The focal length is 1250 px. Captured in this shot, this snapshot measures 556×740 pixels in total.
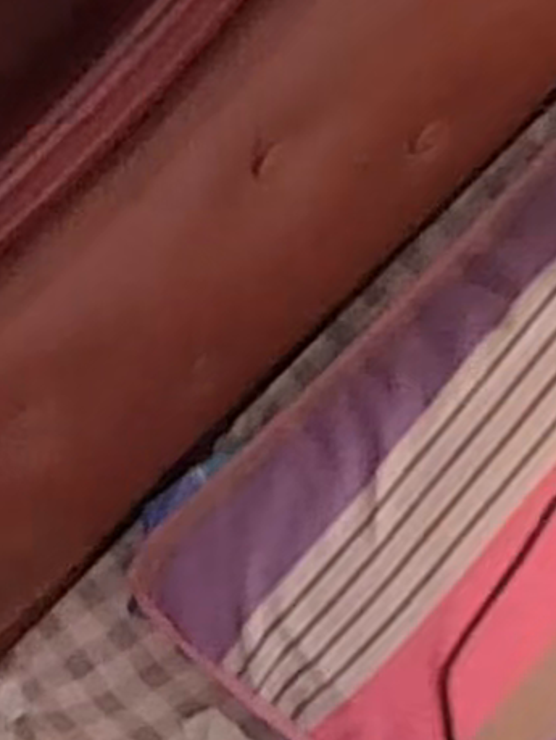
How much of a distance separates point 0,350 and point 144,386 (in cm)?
10.1

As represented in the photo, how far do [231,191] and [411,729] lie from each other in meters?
0.31

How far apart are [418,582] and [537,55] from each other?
0.28 m

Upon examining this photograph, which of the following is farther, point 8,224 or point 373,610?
point 373,610

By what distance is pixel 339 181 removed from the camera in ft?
2.07

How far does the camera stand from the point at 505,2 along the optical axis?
2.070 ft

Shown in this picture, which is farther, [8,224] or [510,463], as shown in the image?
[510,463]

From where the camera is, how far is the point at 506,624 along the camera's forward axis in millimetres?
668

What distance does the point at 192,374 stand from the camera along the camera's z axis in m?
0.64

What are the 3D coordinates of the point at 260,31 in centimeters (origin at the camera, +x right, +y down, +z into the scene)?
(-0.7, -13.7, 53.3)

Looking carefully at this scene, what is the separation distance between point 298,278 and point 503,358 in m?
0.12

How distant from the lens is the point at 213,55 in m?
0.53

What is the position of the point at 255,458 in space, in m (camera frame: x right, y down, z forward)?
(-0.013, 0.051, 0.711)

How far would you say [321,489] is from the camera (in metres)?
0.68

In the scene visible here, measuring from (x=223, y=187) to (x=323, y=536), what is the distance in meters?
0.20

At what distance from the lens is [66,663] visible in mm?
767

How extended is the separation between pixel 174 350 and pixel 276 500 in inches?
4.54

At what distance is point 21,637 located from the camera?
772 mm

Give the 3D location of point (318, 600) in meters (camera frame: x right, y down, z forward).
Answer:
(0.022, 0.125, 0.671)

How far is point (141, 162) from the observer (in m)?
0.53

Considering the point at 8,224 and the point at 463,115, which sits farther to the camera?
the point at 463,115
